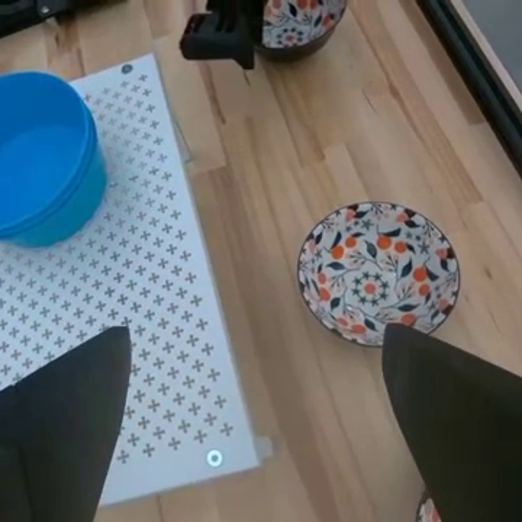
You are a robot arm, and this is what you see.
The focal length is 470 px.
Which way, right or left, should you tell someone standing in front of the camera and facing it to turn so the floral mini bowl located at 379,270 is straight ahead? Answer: left
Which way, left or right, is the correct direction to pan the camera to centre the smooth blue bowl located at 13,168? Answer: left
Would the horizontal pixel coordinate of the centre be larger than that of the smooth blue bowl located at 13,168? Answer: yes
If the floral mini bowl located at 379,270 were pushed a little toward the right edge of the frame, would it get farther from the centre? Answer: yes
